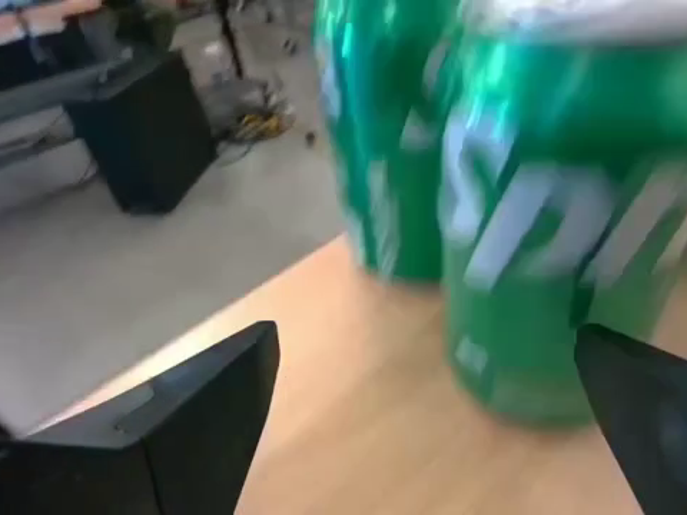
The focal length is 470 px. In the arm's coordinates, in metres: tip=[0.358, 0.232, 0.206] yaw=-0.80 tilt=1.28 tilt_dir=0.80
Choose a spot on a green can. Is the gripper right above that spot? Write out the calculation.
Green can: at (606, 79)
Where the gripper would land: (435, 469)
Gap right in the image ≈ 0.032 m
Gap up in the image ≈ 0.006 m
Image right, in the arm's axes = (cos(yaw), sin(yaw)) = (cos(-0.80), sin(-0.80)) = (0.697, -0.717)
Image up, in the arm's axes = (-sin(yaw), cos(yaw)) = (0.717, 0.697)
Move = gap right · image right + gap up · image up = 0.032 · (0.697, -0.717) + 0.006 · (0.717, 0.697) = (0.027, -0.019) m
New position = tip + move = (0.358, 0.232) + (0.027, -0.019) = (0.385, 0.213) m
Distance to move = √(0.027² + (-0.019)²) = 0.033 m
Lined up (within 0.02 m)? 0.033 ≥ 0.02, so no
